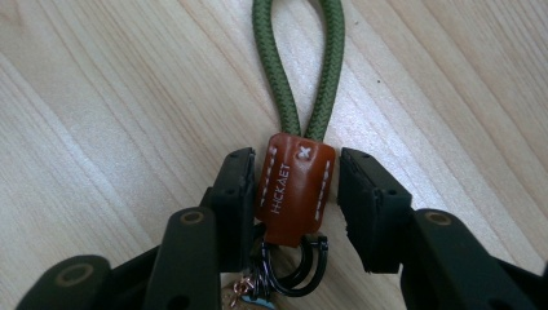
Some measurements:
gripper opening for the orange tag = 2.5 cm
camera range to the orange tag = 9.7 cm
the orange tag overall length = 3.8 cm
